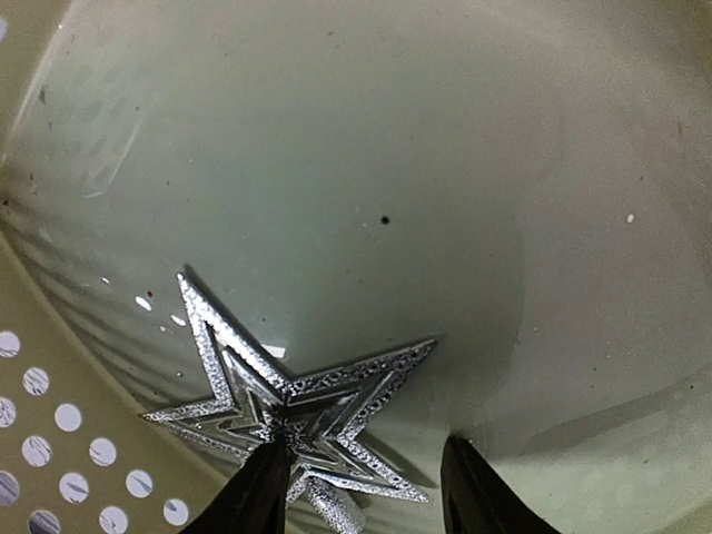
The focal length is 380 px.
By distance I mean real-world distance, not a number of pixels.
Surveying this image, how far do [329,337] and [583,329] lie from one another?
2.34 inches

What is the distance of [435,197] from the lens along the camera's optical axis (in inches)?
2.79

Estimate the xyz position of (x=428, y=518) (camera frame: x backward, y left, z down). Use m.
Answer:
(-0.110, -0.025, 0.088)

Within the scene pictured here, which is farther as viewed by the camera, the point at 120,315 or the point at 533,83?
the point at 120,315

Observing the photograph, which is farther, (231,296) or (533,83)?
(231,296)

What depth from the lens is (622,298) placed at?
2.84 inches

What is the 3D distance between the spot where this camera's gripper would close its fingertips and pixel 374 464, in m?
0.01

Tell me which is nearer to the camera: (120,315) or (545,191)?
(545,191)

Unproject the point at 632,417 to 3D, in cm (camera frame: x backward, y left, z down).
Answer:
(-8.4, -8.0, 4.4)

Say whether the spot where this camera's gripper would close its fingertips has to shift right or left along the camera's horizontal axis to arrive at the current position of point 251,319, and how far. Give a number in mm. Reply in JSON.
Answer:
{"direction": "left", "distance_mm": 27}

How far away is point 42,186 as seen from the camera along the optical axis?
84mm

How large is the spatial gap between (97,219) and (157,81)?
0.04 metres

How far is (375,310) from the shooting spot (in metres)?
0.08

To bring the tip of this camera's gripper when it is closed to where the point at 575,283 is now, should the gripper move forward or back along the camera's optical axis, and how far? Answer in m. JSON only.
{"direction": "back", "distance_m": 0.021}

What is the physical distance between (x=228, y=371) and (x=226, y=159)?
2.16 inches

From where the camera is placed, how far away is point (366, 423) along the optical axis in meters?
0.09

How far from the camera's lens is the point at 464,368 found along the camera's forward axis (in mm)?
84

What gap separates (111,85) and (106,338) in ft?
0.25

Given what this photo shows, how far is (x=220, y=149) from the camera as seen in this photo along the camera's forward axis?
0.240ft

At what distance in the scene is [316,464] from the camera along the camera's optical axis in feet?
0.34

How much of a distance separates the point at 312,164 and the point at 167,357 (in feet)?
0.23

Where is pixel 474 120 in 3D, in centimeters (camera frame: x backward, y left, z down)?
(-6.4, -2.1, -2.7)

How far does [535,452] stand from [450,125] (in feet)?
0.30

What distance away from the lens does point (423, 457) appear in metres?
0.10

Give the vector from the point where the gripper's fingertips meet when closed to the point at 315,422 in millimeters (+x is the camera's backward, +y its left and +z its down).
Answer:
(-3, 13, -10)
